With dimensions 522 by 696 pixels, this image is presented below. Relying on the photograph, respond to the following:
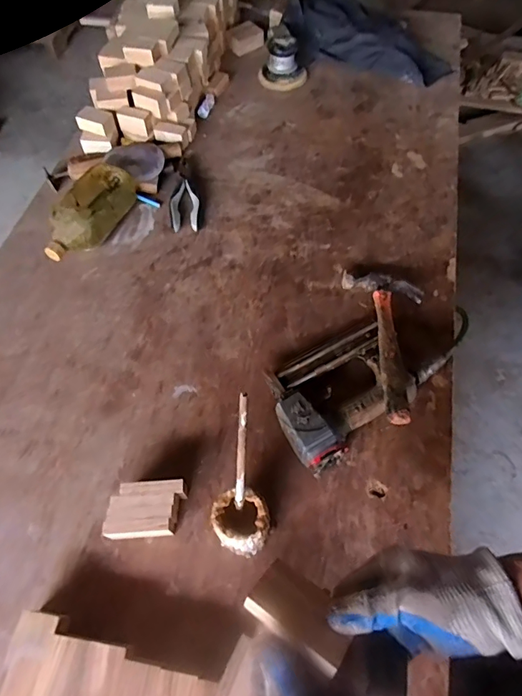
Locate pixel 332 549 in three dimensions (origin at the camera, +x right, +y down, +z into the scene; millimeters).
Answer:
(92, 261, 588)

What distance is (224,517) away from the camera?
529 millimetres

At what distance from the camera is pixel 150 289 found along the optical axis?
78.1 centimetres

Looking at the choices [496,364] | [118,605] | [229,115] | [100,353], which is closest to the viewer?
[118,605]

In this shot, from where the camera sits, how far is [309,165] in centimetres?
92.3

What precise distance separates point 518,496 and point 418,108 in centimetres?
109.4

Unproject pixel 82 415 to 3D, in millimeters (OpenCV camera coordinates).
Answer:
(-266, 101, 679)

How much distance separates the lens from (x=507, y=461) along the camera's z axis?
4.515ft

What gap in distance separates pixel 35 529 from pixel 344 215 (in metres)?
0.73

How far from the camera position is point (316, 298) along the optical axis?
78.1 cm

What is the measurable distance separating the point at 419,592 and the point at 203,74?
1056 mm

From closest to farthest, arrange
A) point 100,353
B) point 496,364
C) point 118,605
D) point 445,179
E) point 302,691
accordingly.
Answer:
point 302,691 → point 118,605 → point 100,353 → point 445,179 → point 496,364

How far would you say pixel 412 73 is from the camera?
1.05m

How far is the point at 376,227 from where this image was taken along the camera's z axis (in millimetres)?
863

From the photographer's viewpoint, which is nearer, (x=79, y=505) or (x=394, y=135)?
(x=79, y=505)

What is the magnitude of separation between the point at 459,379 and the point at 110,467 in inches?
46.70

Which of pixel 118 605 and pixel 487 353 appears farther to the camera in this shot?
pixel 487 353

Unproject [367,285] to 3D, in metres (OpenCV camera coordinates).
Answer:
(0.180, -0.105, 0.769)

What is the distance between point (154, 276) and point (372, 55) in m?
0.75

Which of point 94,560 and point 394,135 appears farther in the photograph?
point 394,135

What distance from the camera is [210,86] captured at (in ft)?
3.39

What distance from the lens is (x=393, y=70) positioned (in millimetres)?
1050

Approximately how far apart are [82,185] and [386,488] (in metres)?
0.74
